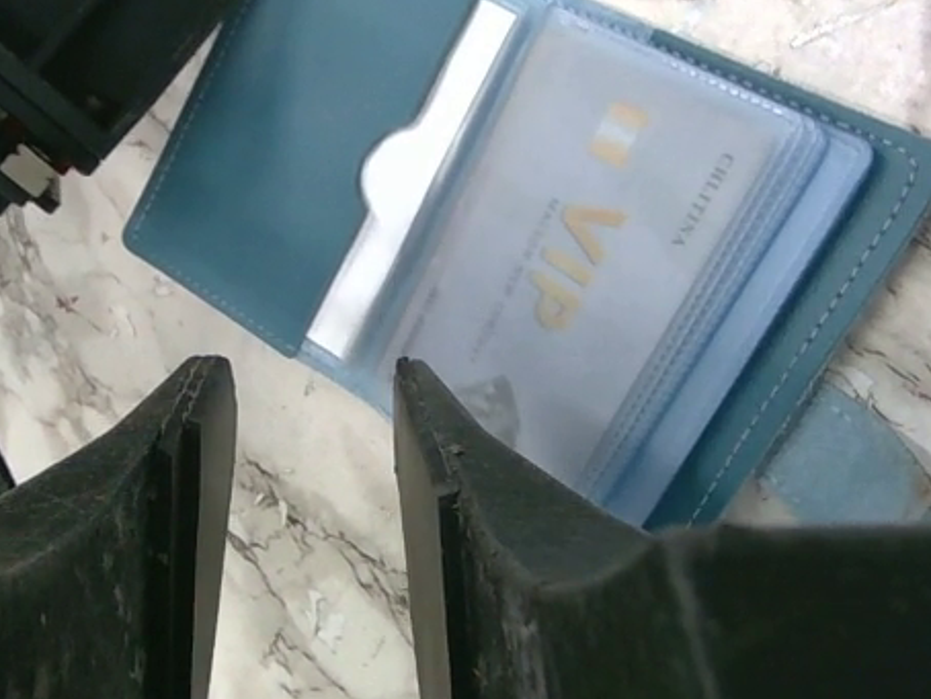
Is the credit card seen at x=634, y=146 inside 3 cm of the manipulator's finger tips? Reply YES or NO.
NO
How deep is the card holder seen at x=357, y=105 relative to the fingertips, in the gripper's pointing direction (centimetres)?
8.4 cm
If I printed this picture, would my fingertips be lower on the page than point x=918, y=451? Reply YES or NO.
NO
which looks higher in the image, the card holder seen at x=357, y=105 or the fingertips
the card holder seen at x=357, y=105
